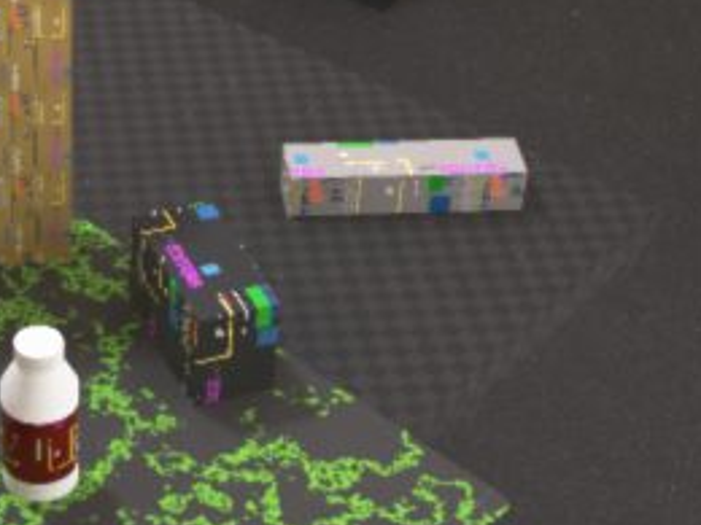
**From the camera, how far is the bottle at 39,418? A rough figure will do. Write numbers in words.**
one hundred twenty-four centimetres

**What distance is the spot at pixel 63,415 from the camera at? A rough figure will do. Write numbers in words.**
one hundred twenty-five centimetres

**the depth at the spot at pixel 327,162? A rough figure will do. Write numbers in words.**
one hundred fifty-five centimetres

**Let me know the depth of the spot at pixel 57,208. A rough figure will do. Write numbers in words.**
one hundred forty-six centimetres

